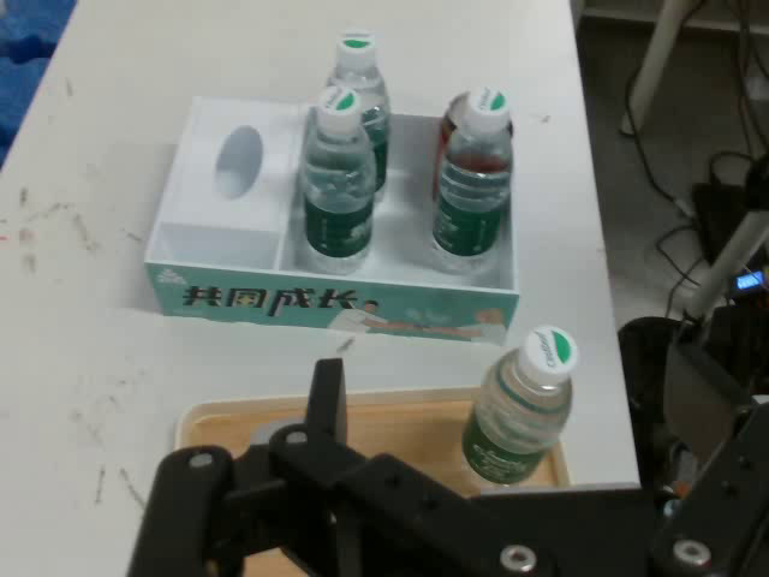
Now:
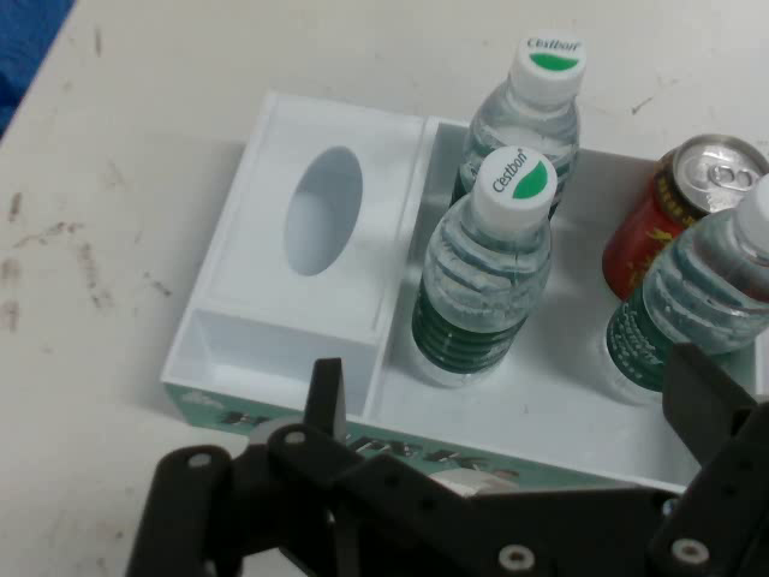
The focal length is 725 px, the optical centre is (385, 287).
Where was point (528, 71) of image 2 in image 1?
[343, 50]
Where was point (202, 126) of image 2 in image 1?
[151, 136]
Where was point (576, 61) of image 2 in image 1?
[368, 42]
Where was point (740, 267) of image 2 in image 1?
[473, 149]
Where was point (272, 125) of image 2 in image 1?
[200, 116]
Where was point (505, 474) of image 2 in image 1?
[370, 306]
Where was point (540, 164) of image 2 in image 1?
[350, 93]
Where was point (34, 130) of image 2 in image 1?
[30, 148]
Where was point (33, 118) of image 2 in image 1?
[28, 141]
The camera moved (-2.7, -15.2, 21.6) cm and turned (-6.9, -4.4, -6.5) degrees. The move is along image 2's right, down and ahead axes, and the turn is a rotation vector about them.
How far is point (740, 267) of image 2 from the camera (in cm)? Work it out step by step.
Match in image 1: (473, 149)
Lens distortion: small
Corrected for the turn = (473, 149) rotated by (6.9, 4.4, 6.5) degrees = (555, 68)
Parallax in y = 68 - 267 = -199 px
Pixels from centre = 68 - 287 = -219 px
Depth = (focal length · move down - pixels from centre · move ahead) / parallax = (725 · (-15.2) - (-219) · 21.6) / (-199) = (-11020 - (-4730.4)) / (-199) = -6289.6 / (-199) = 31.6 cm
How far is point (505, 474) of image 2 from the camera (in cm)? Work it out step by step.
Match in image 1: (370, 306)
Lens distortion: small
Corrected for the turn = (370, 306) rotated by (6.9, 4.4, 6.5) degrees = (429, 220)
Parallax in y = 220 - 474 = -254 px
Pixels from centre = 220 - 287 = -67 px
Depth = (focal length · move down - pixels from centre · move ahead) / parallax = (725 · (-15.2) - (-67) · 21.6) / (-254) = (-11020 - (-1447.2)) / (-254) = -9572.8 / (-254) = 37.7 cm
